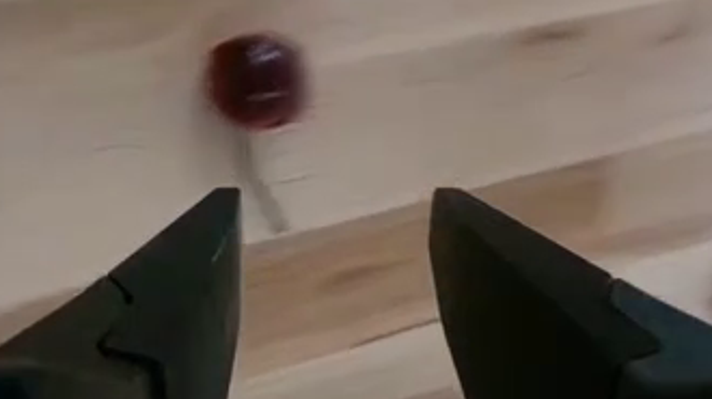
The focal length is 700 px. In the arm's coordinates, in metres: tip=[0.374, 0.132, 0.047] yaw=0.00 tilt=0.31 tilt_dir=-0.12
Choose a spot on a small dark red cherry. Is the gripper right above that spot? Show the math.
Small dark red cherry: at (253, 76)
Going straight down, the gripper lands at: (274, 124)
Error right in the picture ~ -0.005 m
Error up in the picture ~ 0.011 m
Picture right, in the arm's axes = (cos(yaw), sin(yaw)) = (cos(0.00), sin(0.00)) = (1.000, 0.000)
Picture up, in the arm's axes = (-sin(yaw), cos(yaw)) = (0.000, 1.000)
Move = error right * picture right + error up * picture up = -0.005 * (1.000, 0.000) + 0.011 * (0.000, 1.000) = (-0.005, 0.011) m
New position = tip + move = (0.374, 0.132) + (-0.005, 0.011) = (0.369, 0.143) m
Length of the move = sqrt((-0.005)**2 + 0.011**2) = 0.012 m
Lined up (within 0.02 m)? 0.012 < 0.02, so yes
